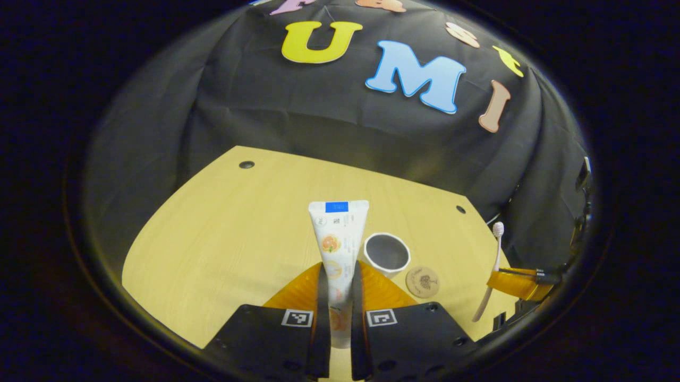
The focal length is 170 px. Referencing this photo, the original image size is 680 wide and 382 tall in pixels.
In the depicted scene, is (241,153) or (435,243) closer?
(435,243)

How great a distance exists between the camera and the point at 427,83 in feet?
1.533

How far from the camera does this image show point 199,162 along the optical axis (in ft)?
2.701

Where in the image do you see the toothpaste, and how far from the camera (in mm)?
(338, 233), 102 mm

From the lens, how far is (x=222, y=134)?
0.738 meters

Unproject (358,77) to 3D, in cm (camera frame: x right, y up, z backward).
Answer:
(7.3, 51.9, -49.7)

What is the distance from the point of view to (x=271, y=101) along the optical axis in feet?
1.970

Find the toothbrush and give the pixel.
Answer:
(499, 231)

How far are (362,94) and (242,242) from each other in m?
0.682

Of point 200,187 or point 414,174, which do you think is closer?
point 200,187

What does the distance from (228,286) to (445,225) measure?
0.691 meters

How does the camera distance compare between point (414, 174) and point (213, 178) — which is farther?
point (414, 174)

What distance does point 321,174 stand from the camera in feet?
2.141

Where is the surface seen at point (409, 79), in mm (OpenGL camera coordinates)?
(279, 532, -481)

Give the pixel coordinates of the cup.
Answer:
(387, 253)

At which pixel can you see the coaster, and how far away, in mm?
(422, 281), 330 mm

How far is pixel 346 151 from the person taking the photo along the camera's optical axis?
718 millimetres

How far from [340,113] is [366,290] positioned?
686 millimetres

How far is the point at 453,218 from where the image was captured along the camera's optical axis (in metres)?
0.593

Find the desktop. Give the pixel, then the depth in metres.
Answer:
(223, 249), 0.294 metres

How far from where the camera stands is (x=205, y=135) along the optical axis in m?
0.753

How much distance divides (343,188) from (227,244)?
429 mm
